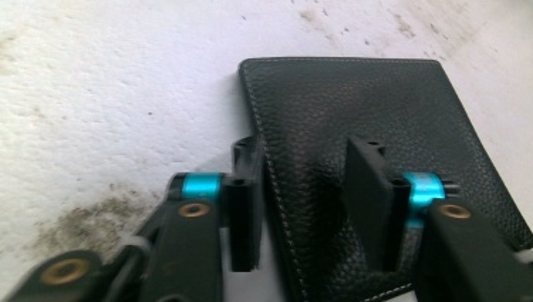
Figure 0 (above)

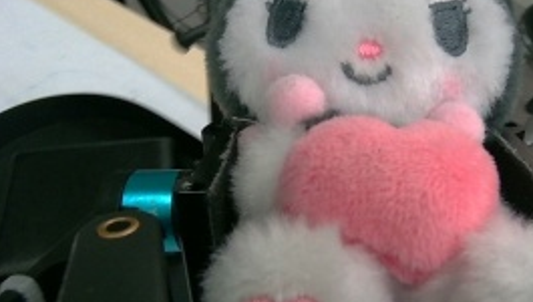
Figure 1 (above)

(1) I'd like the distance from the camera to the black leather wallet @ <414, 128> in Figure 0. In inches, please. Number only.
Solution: 5.8
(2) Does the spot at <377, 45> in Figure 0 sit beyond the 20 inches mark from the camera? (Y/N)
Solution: N
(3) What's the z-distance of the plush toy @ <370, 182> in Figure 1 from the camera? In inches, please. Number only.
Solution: 2.6
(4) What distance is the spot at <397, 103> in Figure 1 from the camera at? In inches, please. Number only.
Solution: 3.3
